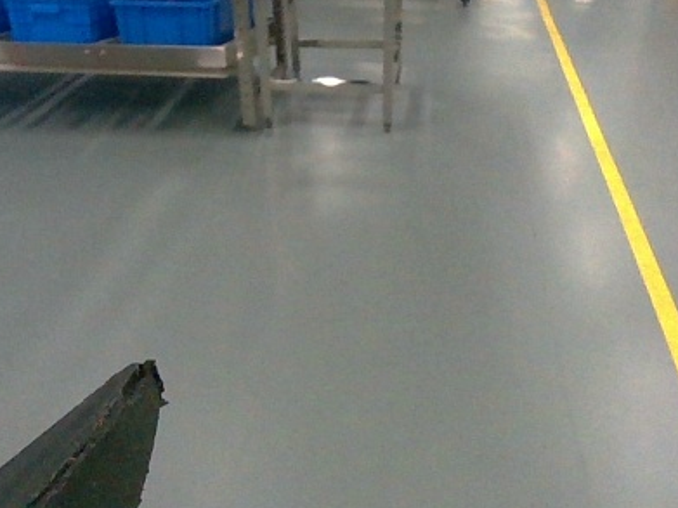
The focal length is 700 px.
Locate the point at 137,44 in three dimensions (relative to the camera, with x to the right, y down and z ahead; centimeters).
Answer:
(-70.7, -74.2, 246.3)

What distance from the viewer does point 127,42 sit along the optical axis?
97.35 inches

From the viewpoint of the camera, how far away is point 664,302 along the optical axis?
1.72m

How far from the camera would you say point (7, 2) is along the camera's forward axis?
8.159 ft

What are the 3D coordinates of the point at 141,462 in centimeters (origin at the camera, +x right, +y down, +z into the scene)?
(-2.7, 2.8, 9.7)

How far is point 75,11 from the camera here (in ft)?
8.09

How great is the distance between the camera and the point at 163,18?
7.909 feet

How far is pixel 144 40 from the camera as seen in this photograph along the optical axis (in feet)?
8.07

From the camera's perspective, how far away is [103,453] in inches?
3.31

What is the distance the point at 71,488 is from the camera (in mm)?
78

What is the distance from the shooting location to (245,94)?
2.62 meters
